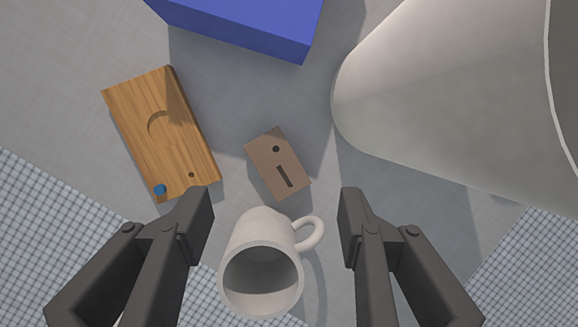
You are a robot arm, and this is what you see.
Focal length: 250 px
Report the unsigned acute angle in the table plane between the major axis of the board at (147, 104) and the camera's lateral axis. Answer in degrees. 69 degrees
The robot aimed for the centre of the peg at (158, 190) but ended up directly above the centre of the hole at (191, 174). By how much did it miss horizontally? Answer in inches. 1.4 in
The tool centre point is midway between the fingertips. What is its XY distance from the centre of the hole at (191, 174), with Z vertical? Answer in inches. 3.5 in
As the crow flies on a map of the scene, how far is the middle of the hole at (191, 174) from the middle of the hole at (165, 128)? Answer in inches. 2.1 in
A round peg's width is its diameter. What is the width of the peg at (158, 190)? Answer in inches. 0.4 in
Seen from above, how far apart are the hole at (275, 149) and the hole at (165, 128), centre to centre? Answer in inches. 4.5 in
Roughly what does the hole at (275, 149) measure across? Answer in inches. 0.3 in
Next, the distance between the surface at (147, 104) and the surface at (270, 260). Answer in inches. 8.5 in
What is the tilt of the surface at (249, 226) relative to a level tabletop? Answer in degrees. 90 degrees
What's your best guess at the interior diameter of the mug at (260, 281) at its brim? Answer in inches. 2.5 in
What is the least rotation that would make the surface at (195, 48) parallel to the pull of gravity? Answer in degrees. 90 degrees
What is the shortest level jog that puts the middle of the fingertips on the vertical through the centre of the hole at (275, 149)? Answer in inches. 0.5 in
